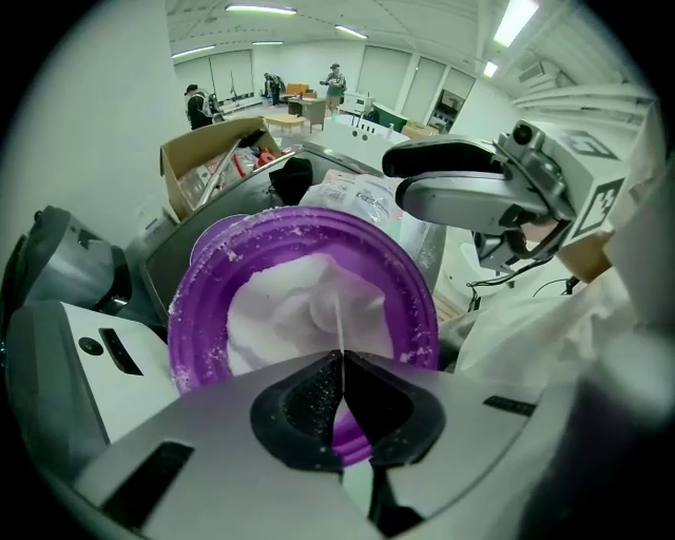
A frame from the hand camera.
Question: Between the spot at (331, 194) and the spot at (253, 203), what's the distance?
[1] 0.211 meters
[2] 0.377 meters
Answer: 1

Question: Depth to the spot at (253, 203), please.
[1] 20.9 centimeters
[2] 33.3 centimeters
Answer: 2

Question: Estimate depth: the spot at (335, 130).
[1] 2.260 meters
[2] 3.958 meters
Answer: 1

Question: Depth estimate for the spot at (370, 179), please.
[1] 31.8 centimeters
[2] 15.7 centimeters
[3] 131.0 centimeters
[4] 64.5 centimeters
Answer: 1

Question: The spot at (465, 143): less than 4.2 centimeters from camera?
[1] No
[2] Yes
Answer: 1

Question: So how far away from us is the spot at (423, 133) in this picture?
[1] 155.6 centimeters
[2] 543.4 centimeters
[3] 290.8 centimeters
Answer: 3

